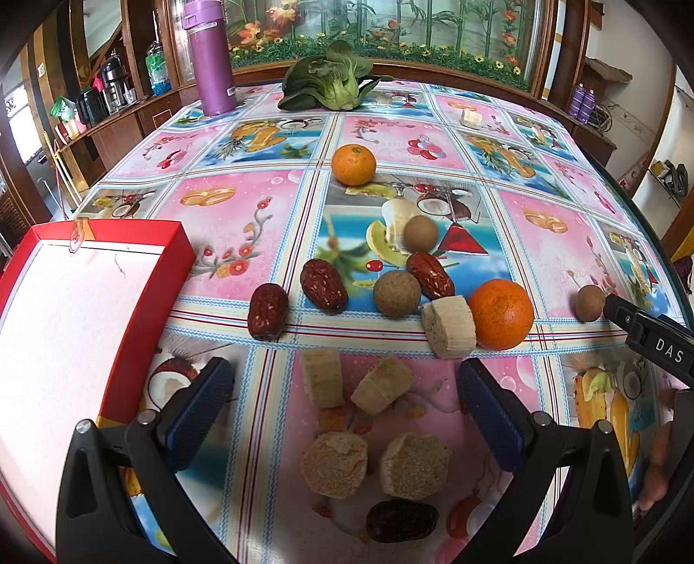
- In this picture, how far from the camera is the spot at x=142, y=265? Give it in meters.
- 0.14m.
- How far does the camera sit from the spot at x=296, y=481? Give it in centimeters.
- About 8cm from the camera.
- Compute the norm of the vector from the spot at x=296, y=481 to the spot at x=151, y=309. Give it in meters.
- It's about 0.10m.
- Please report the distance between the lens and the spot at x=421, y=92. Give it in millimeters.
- Close to 360mm.
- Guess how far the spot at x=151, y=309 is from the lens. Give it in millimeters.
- 108mm.
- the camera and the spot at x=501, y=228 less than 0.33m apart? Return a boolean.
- true
